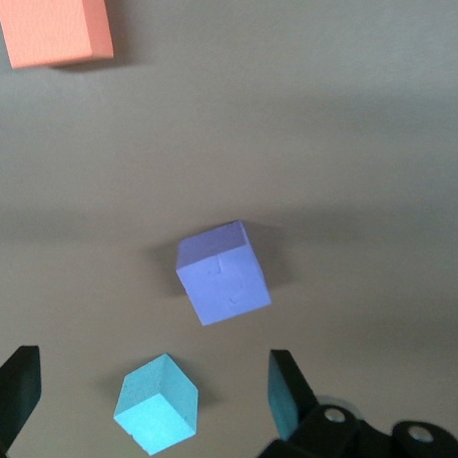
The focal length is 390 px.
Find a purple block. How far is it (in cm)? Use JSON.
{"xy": [219, 273], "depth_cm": 30.8}
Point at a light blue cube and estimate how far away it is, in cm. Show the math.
Pixel: (157, 407)
Endpoints: (130, 374), (186, 438)
Size in pixels = sqrt((186 - 130)**2 + (438 - 374)**2) = 85 px
Real size ~ 8.6 cm
Distance from the camera = focal length * real size / size in pixels = 390 * 8.6 / 85 = 39.5 cm
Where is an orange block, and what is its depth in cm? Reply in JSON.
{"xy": [54, 24], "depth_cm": 25.6}
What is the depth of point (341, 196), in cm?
34.5
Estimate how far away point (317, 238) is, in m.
0.36
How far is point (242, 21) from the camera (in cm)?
30.2
